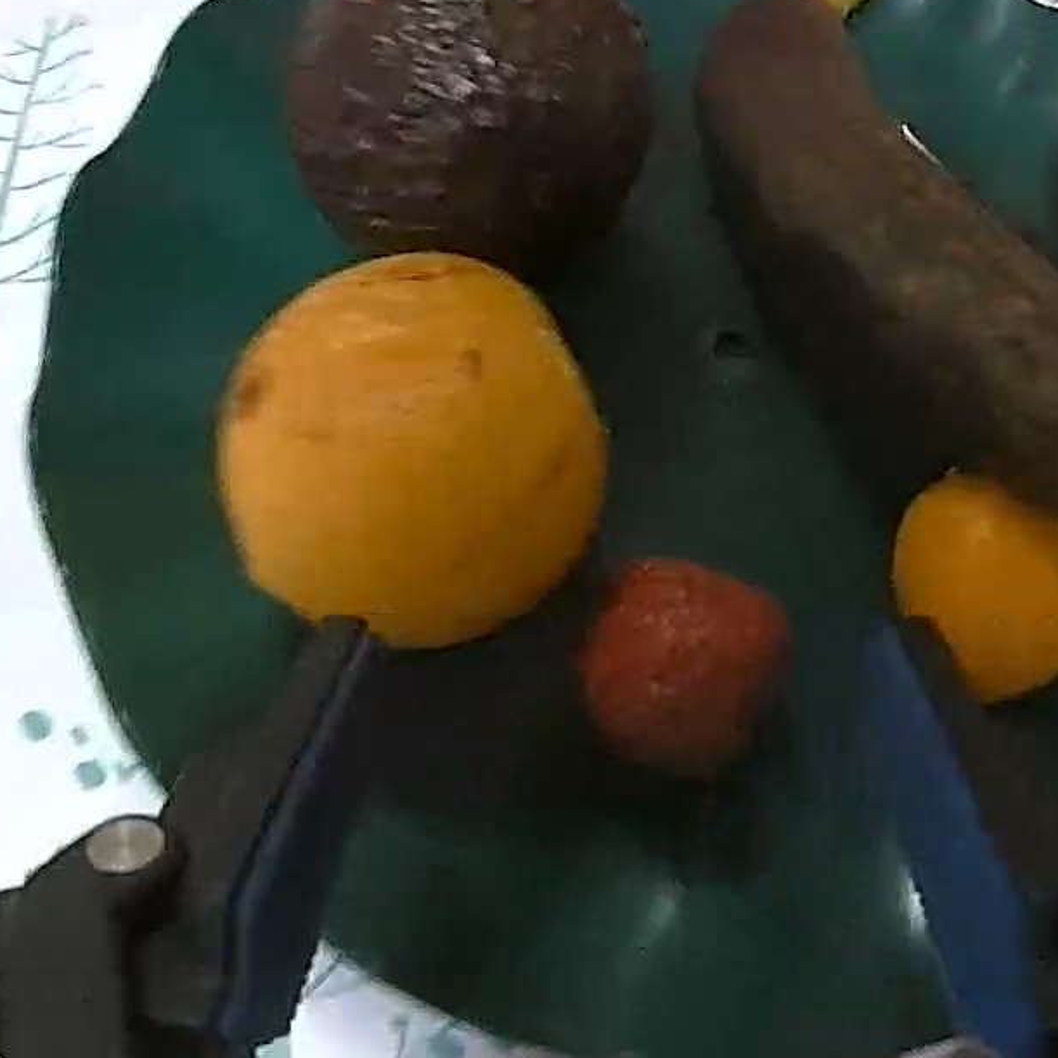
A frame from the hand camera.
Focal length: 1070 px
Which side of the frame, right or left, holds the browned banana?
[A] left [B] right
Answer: [B] right
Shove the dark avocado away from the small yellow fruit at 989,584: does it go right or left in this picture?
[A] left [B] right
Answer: [A] left
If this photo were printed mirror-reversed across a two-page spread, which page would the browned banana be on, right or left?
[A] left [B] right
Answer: [A] left
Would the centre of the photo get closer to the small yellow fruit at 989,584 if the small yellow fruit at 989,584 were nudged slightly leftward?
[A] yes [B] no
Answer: [A] yes
